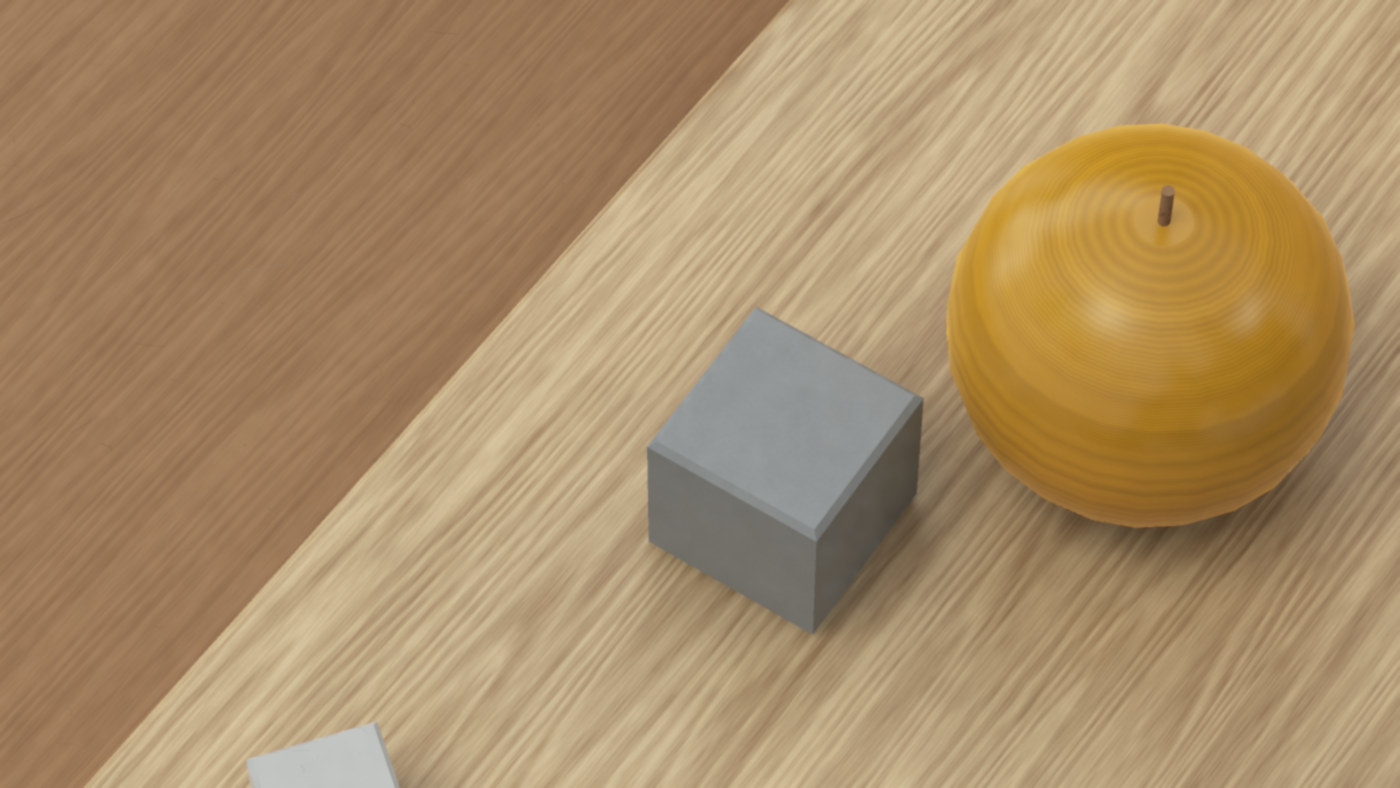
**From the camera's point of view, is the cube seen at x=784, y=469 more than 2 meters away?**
Nope.

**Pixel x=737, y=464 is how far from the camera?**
0.944 meters.

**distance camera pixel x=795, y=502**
0.940 meters.

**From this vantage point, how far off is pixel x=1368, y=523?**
0.982 meters.

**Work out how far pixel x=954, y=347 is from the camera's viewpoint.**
0.955 meters.

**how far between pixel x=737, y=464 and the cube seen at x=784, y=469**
0.009 meters.

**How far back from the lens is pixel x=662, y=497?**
0.960 meters.

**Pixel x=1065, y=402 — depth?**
0.932 meters.

